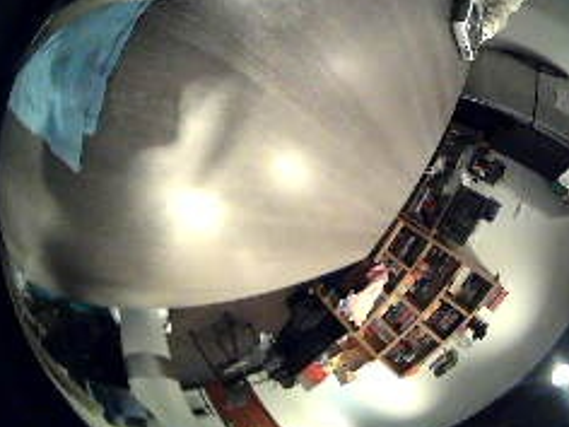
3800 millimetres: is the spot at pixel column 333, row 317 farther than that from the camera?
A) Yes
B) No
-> B
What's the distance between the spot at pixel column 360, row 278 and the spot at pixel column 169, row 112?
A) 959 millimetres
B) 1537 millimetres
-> B
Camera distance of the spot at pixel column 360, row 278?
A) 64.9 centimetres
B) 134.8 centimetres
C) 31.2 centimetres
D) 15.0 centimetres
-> B
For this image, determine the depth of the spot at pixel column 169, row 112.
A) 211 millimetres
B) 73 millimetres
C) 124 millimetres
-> C
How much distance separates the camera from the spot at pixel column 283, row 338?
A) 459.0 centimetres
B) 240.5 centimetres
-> B
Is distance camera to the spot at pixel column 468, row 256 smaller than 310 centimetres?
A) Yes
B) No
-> A
